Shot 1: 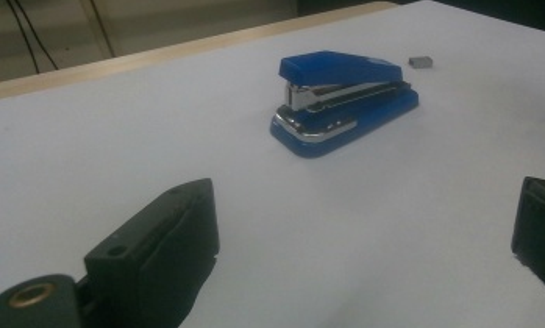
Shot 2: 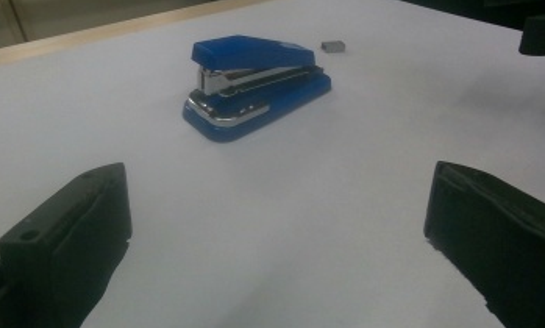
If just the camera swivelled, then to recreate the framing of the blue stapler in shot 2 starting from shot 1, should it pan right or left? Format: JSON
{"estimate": "right"}

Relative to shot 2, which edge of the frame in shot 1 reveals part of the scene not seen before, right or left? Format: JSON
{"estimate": "left"}

